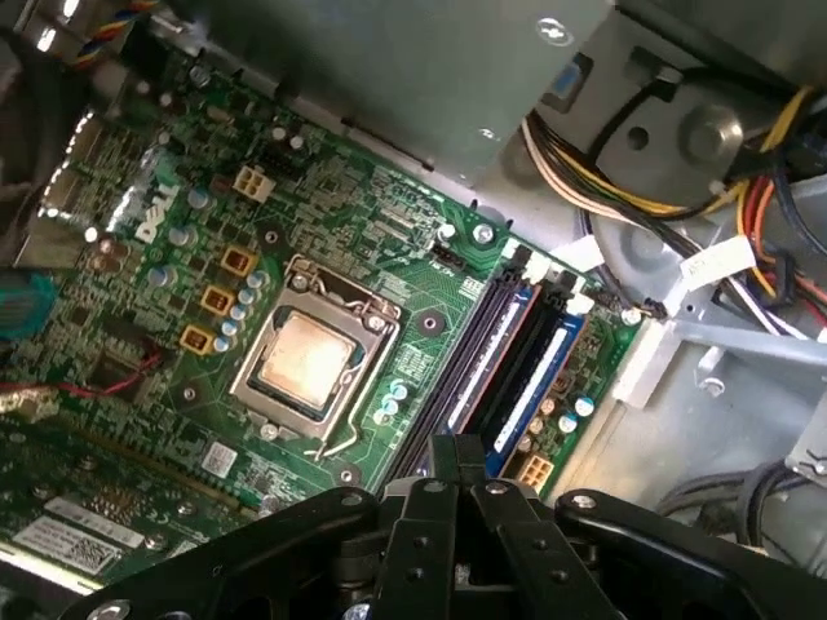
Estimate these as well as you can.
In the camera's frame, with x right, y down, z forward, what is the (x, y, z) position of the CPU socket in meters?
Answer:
(-0.040, 0.016, 0.210)
